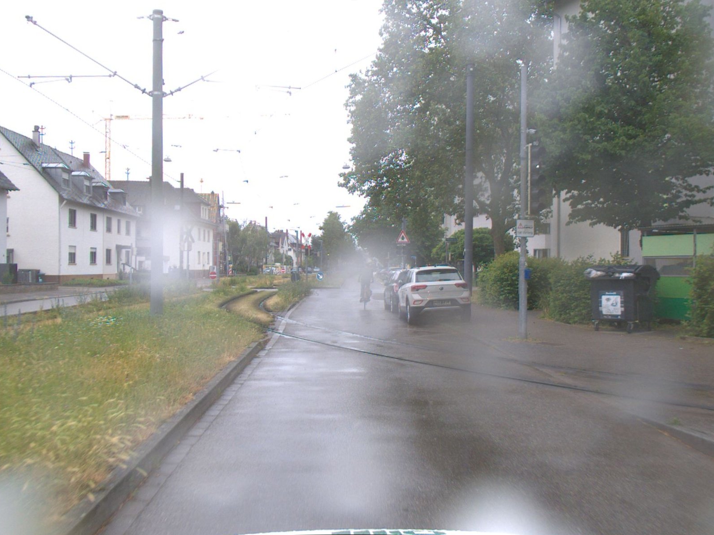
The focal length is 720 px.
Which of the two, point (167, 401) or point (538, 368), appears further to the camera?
point (538, 368)

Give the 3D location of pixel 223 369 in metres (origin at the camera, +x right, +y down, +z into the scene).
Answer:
(-1.78, 1.30, 9.57)

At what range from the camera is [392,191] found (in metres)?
43.5

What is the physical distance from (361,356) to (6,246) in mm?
40113

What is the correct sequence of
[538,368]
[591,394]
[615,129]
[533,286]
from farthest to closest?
1. [533,286]
2. [615,129]
3. [538,368]
4. [591,394]

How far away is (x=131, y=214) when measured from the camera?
71227 millimetres

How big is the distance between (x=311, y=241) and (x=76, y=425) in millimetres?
50928

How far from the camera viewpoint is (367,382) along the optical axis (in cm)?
955

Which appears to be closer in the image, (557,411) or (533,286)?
(557,411)

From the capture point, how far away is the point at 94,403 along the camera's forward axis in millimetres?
6188

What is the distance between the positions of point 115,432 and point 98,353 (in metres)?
4.51

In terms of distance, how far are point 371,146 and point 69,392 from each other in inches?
1518

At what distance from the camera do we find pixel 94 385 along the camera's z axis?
20.8 feet

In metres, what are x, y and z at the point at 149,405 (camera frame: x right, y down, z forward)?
(-1.95, 1.24, 6.78)

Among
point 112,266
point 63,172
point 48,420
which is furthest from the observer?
point 112,266

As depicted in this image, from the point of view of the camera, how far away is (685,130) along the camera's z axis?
18.0 meters

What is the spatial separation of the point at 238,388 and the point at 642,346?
25.5 ft

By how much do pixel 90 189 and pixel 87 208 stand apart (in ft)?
10.4

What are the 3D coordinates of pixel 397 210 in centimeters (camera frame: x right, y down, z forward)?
(244, -327, 4325)

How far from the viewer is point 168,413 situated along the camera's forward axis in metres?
6.66

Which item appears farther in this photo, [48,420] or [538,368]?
[538,368]

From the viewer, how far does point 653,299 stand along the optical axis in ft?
52.5

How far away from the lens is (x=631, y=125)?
20.5 m
